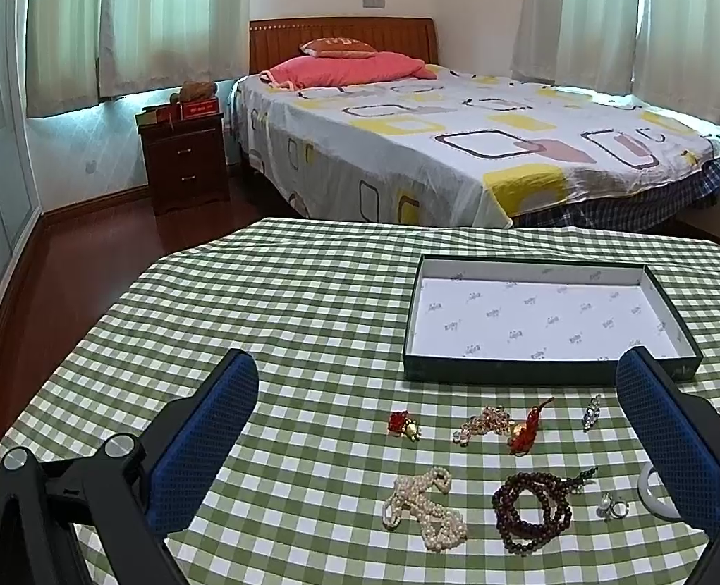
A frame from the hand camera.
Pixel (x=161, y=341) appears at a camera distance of 51.3 centimeters.
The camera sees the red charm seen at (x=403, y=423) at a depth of 38.8 centimeters.
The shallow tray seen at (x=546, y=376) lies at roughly 40.7 centimeters from the camera.
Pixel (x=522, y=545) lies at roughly 27.6 centimeters from the camera.
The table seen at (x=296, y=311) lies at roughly 55.9 centimeters from the camera.
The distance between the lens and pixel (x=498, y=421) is 38.1 centimeters.
